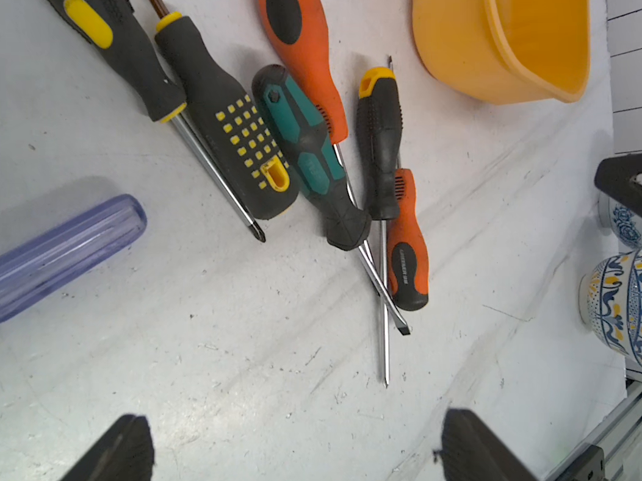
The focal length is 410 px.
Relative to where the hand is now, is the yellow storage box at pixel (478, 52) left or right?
right
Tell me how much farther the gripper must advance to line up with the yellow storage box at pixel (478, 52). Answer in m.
0.213
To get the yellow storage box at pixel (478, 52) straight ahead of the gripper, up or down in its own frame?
up
